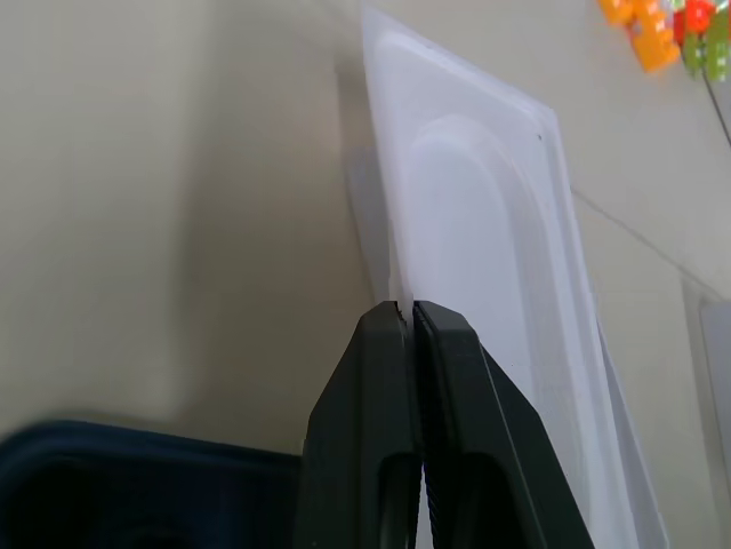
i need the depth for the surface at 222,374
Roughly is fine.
Approximately 93 millimetres

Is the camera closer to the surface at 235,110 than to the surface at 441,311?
No

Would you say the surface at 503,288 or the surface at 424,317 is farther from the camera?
The surface at 503,288

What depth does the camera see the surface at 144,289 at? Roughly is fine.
Approximately 89 millimetres

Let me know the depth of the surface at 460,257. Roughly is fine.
Approximately 139 millimetres

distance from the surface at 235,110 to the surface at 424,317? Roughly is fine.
Approximately 72 millimetres

